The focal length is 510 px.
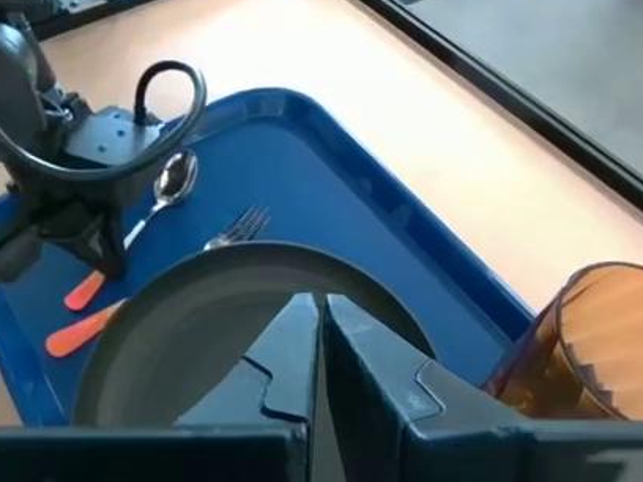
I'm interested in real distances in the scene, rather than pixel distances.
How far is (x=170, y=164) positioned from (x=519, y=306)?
0.321 meters

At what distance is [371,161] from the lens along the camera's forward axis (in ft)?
1.596

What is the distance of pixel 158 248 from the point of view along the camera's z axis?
441mm

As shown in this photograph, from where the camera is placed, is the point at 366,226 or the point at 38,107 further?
the point at 366,226

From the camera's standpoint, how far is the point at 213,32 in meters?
0.619

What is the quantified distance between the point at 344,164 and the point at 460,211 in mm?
120

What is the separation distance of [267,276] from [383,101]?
0.905 feet

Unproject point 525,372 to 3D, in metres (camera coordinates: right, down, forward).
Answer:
(0.108, 0.070, 0.281)

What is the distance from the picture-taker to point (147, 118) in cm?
33.1

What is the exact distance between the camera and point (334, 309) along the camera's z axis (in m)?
0.097

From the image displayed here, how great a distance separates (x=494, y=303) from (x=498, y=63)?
6.621 ft

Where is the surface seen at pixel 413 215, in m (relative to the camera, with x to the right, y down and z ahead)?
(0.081, -0.023, 0.463)

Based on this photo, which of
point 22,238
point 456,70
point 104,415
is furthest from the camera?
point 456,70

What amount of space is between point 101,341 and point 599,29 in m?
2.709

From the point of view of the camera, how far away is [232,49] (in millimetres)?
603

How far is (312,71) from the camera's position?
595 millimetres

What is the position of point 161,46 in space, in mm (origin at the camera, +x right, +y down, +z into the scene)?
(-190, -231, 594)

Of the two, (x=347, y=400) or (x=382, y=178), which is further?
(x=382, y=178)

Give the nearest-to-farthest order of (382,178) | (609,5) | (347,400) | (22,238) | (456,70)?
(347,400), (22,238), (382,178), (456,70), (609,5)

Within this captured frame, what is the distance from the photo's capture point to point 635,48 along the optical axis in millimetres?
2343

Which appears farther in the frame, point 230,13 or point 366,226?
point 230,13

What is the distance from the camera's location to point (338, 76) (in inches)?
23.46

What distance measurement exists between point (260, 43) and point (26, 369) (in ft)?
1.460
